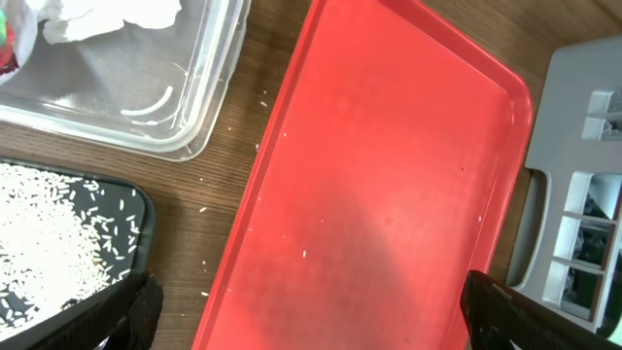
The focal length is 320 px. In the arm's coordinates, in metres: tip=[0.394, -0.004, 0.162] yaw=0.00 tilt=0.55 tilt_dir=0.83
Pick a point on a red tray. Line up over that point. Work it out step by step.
Red tray: pixel (390, 194)
Going straight down, the gripper lands at: (229, 205)
Offset right in the picture ≈ 0.157 m
Offset up in the picture ≈ 0.003 m
Picture right, in the arm's axes = (cos(yaw), sin(yaw)) = (cos(0.00), sin(0.00)) = (1.000, 0.000)
Picture up, in the arm's axes = (-sin(yaw), cos(yaw)) = (0.000, 1.000)
Move = offset right × picture right + offset up × picture up = 0.157 × (1.000, 0.000) + 0.003 × (0.000, 1.000) = (0.157, 0.003) m
Target = tip + move = (0.394, -0.004) + (0.157, 0.003) = (0.551, -0.001) m
Distance to move = √(0.157² + 0.003²) = 0.157 m
Lined up before moving (within 0.02 m)? 0.157 ≥ 0.02, so no
